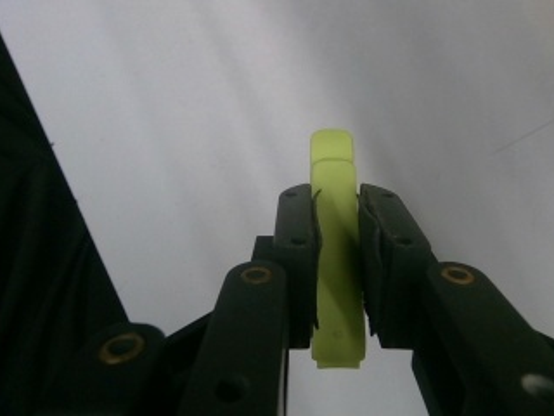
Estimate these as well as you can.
Which one's further back, pixel (135, 30) or pixel (515, 65)?
1: pixel (135, 30)
2: pixel (515, 65)
Answer: 1
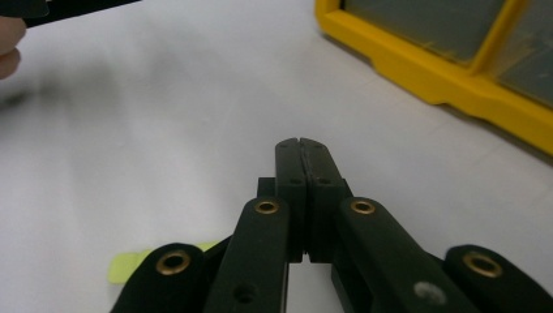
Which one's further back, pixel (163, 138) or pixel (101, 299)?
1: pixel (163, 138)
2: pixel (101, 299)
Answer: 1
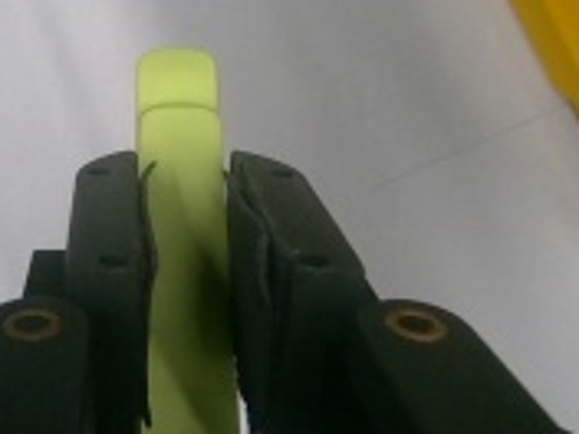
Which one's further back, pixel (205, 231) or pixel (307, 70)?
1: pixel (307, 70)
2: pixel (205, 231)
Answer: 1
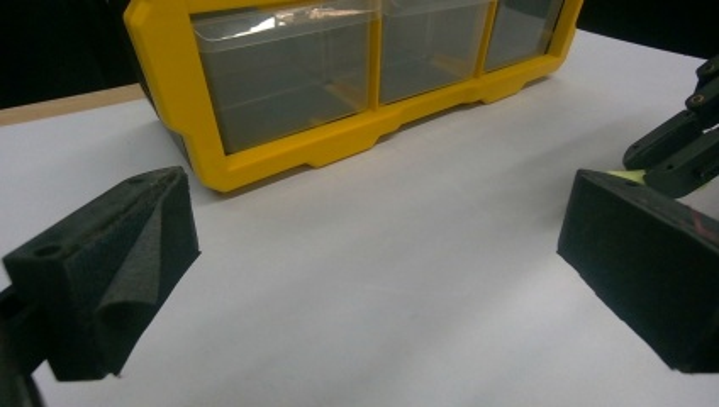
Which one's further back, pixel (557, 272) or pixel (61, 385)?
1: pixel (61, 385)
2: pixel (557, 272)
Answer: 2
